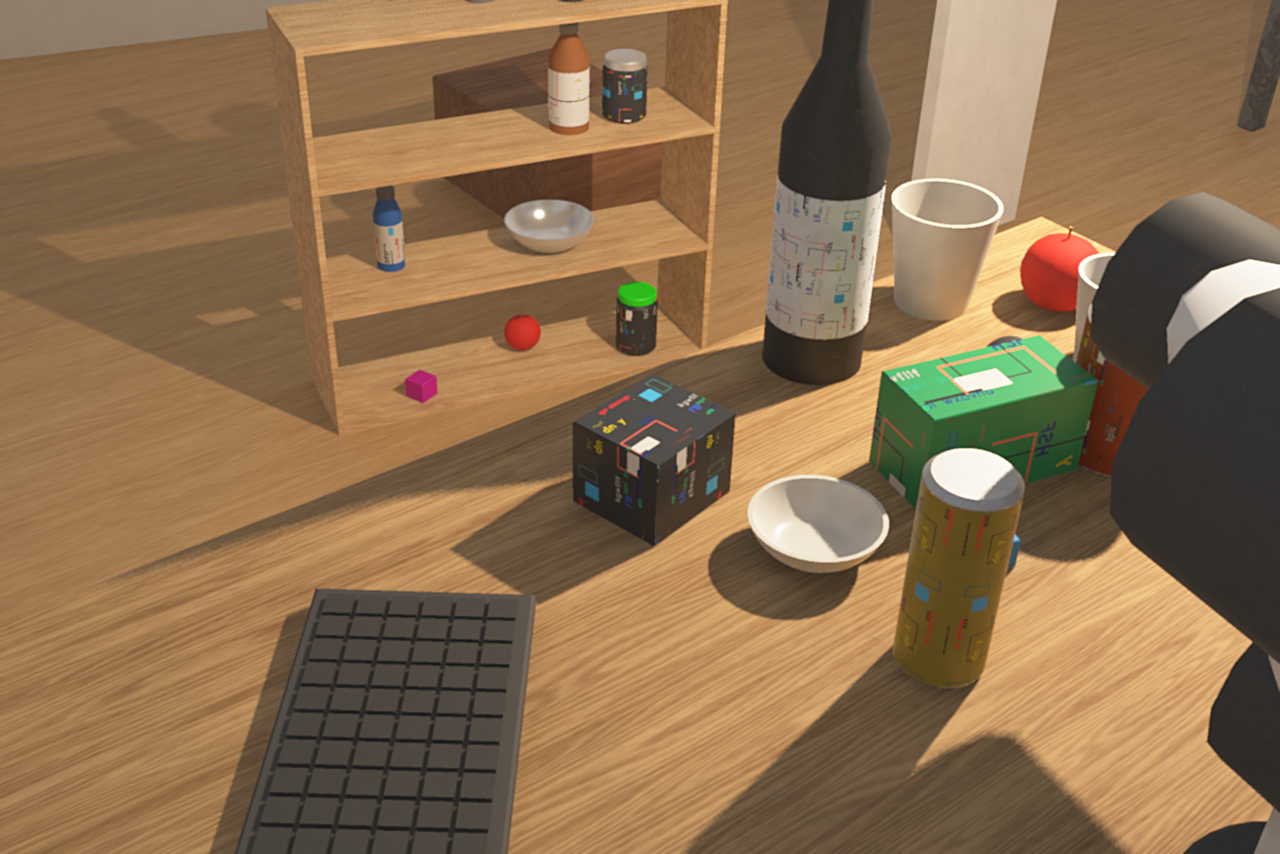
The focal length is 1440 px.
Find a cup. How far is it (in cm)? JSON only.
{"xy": [939, 250], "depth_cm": 110.5}
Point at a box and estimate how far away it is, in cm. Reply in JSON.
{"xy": [652, 458], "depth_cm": 87.6}
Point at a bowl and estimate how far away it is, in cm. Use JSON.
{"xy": [817, 522], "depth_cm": 92.5}
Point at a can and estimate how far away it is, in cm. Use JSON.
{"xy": [956, 566], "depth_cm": 75.6}
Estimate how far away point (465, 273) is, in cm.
234.0
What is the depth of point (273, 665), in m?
0.81
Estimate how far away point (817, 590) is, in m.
0.88
